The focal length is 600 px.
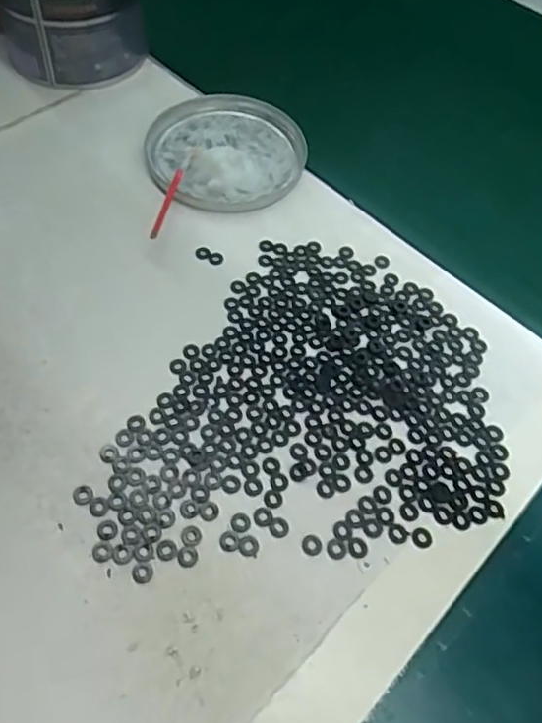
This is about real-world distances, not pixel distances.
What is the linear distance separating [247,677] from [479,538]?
0.471 ft

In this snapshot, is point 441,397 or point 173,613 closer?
point 173,613

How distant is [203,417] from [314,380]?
0.244 feet

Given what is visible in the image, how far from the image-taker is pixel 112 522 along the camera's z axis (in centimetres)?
32.8

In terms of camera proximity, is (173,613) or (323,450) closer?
(173,613)

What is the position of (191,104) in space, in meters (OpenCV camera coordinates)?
(-0.068, -0.220, 0.496)

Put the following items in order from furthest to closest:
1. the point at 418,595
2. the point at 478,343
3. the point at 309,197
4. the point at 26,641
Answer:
the point at 309,197, the point at 478,343, the point at 418,595, the point at 26,641

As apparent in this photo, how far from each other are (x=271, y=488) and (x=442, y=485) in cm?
9.8

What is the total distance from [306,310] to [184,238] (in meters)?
0.10

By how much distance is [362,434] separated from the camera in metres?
0.37

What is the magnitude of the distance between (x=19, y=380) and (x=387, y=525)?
0.23 m

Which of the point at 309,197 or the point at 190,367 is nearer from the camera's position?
the point at 190,367

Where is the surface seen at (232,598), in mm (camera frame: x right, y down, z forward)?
(-20, 119, 317)

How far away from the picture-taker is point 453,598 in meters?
0.33

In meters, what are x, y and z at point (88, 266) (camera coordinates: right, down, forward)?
(-0.129, -0.067, 0.412)

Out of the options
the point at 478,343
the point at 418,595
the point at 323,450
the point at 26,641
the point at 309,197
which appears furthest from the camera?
the point at 309,197

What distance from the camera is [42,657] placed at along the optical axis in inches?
11.45

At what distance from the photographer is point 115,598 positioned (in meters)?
0.31

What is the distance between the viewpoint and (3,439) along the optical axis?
0.34m

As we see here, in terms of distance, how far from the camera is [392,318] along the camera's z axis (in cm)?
41.6

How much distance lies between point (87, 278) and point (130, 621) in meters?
0.22

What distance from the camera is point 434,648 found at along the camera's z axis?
12.52 inches

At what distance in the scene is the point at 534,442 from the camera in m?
0.38
